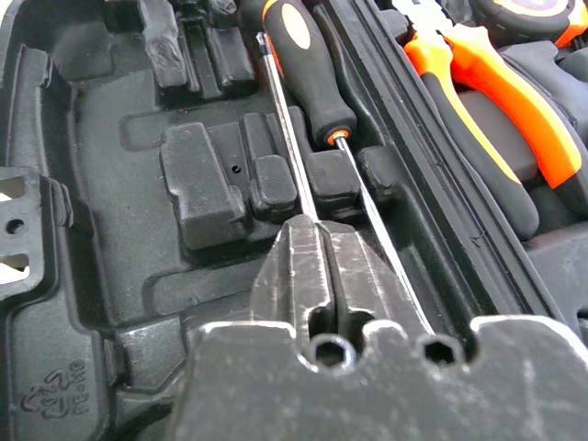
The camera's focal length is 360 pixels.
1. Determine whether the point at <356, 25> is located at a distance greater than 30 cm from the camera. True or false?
False.
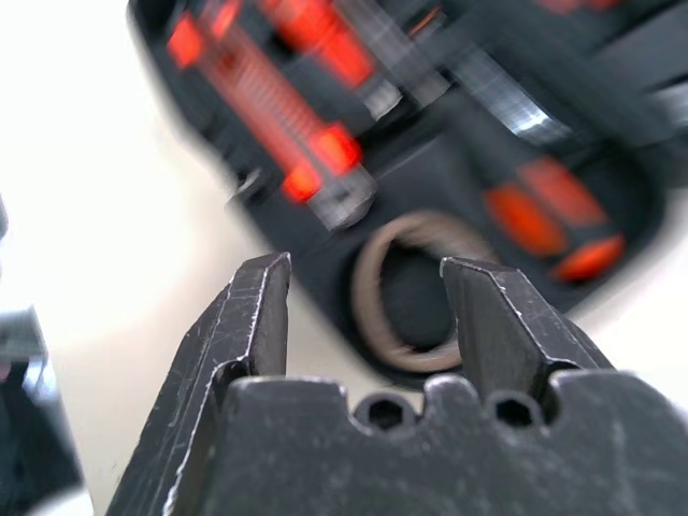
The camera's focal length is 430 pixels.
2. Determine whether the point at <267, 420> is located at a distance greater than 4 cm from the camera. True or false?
True.
